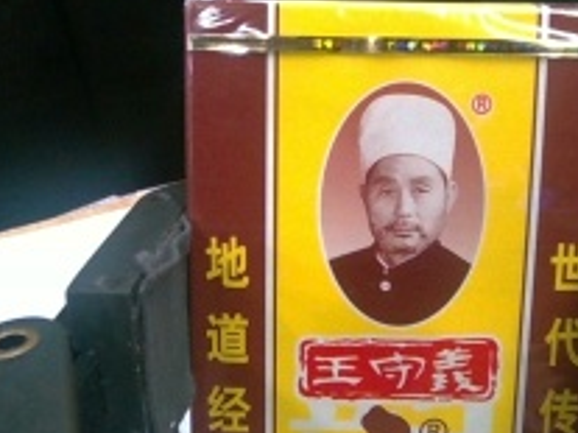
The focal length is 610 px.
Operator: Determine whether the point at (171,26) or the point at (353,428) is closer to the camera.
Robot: the point at (353,428)
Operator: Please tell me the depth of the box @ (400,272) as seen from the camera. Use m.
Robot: roughly 0.086 m
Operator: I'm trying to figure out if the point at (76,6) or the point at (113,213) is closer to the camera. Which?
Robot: the point at (113,213)
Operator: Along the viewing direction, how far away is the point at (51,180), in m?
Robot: roughly 1.225 m
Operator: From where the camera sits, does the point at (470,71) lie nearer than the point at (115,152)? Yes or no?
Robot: yes
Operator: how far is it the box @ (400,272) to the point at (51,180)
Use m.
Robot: roughly 1.238 m
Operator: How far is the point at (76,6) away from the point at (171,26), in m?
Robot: roughly 0.165 m
